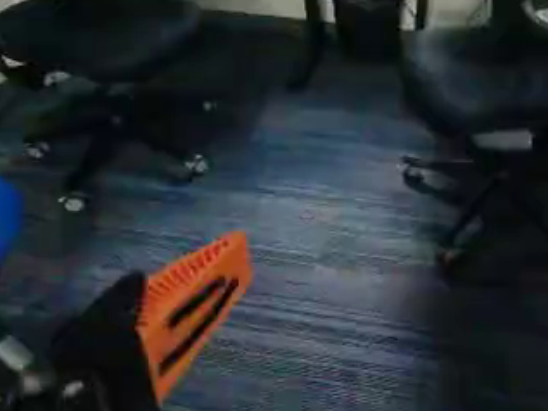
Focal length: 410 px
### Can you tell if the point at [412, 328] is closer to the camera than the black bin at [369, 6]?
Yes.

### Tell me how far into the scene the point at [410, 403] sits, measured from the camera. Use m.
Roughly 0.962 metres from the viewpoint.

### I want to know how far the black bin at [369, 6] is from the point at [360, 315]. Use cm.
My estimate is 138.6 centimetres.

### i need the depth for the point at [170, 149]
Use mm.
Depth: 1600 millimetres.

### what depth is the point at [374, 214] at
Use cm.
About 134.0 centimetres.

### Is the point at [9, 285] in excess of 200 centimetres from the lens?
No.

